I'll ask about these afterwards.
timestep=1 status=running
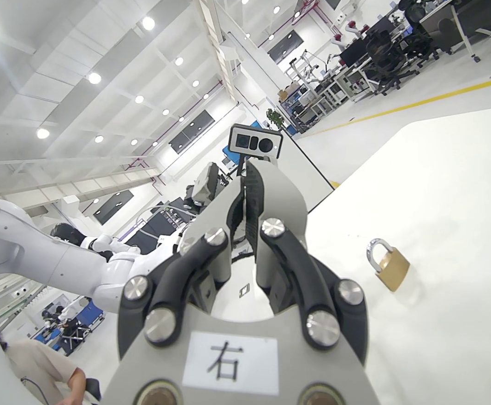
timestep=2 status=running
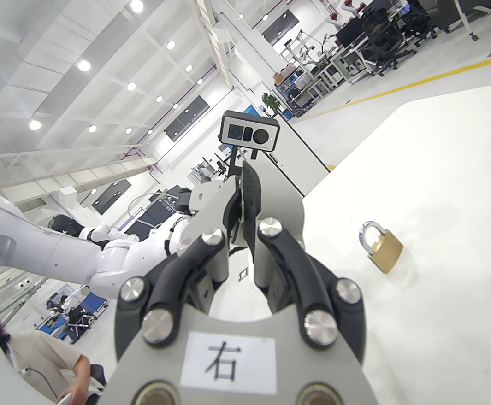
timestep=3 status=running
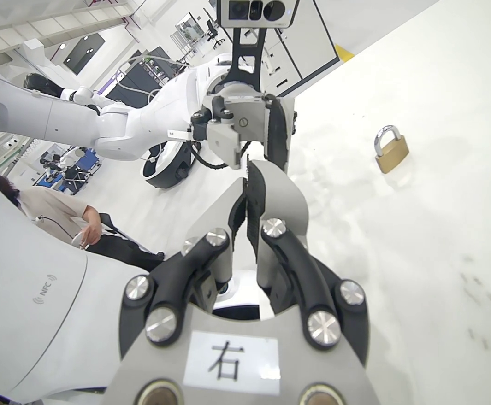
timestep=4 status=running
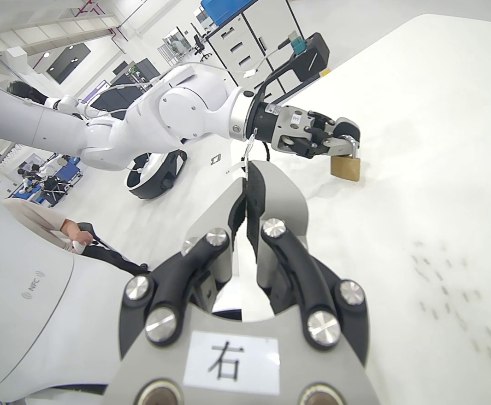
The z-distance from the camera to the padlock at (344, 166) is 1 foot.
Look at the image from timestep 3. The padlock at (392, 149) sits 1 foot from the camera.
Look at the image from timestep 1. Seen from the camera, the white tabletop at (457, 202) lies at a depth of 1 foot.
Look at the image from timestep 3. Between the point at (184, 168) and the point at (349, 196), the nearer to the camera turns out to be the point at (349, 196).
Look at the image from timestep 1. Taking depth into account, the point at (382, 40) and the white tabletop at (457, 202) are 16 feet apart.
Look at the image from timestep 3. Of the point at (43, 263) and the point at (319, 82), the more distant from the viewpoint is the point at (319, 82).
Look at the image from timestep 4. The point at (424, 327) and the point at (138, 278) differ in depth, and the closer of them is the point at (138, 278).
